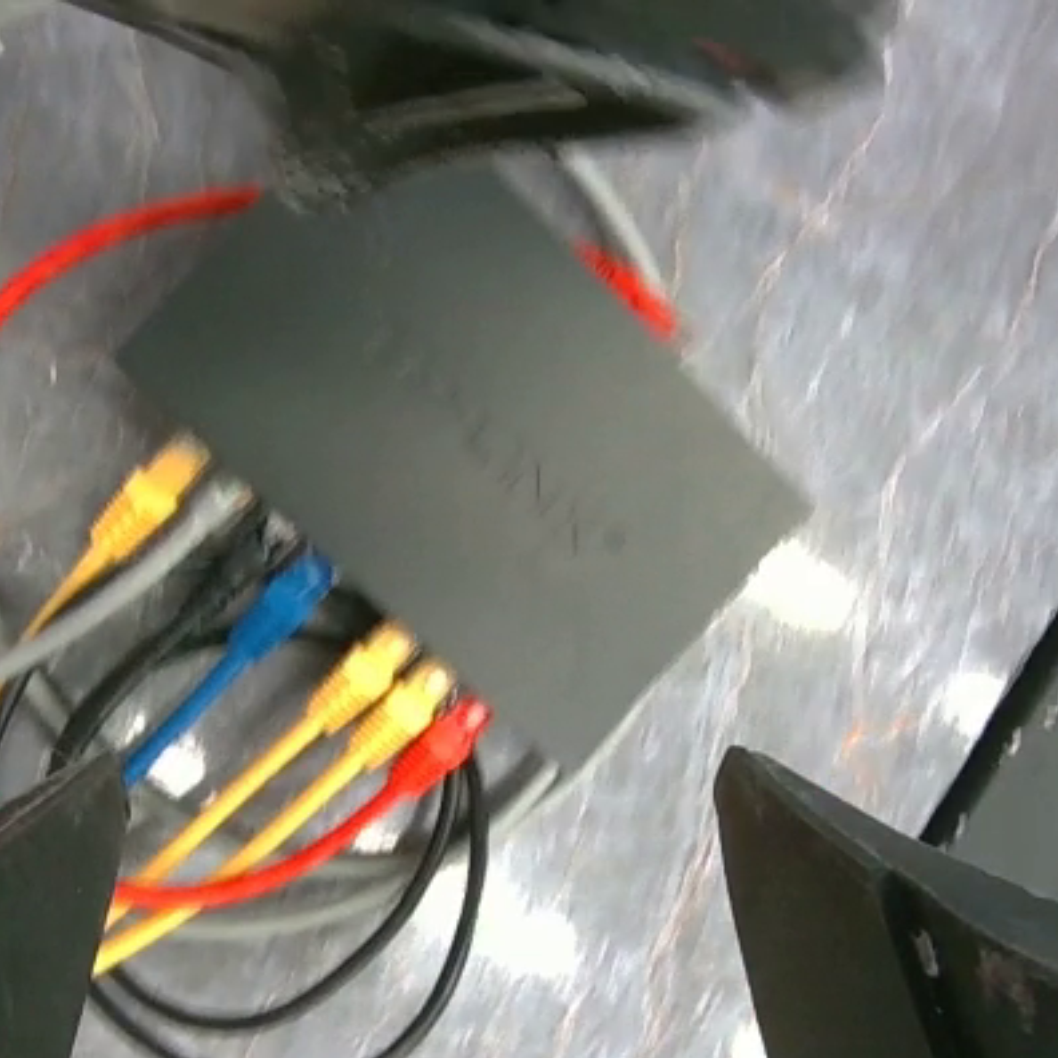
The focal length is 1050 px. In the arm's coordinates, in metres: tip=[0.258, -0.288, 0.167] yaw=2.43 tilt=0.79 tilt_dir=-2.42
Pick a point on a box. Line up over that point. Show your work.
Box: pixel (468, 484)
Where the gripper would land: (359, 668)
Offset right in the image ≈ 0.028 m
Offset up in the image ≈ 0.048 m
Image right, in the arm's axes = (cos(yaw), sin(yaw)) = (cos(2.43), sin(2.43)) = (-0.757, 0.653)
Image up, in the arm's axes = (-sin(yaw), cos(yaw)) = (-0.653, -0.757)
Move = offset right * image right + offset up * image up = 0.028 * (-0.757, 0.653) + 0.048 * (-0.653, -0.757) = (-0.053, -0.018) m
New position = tip + move = (0.258, -0.288) + (-0.053, -0.018) = (0.205, -0.306) m
Length of the move = sqrt((-0.053)^2 + (-0.018)^2) = 0.056 m
Lined up before the move (within 0.02 m)? 0.056 >= 0.02, so no
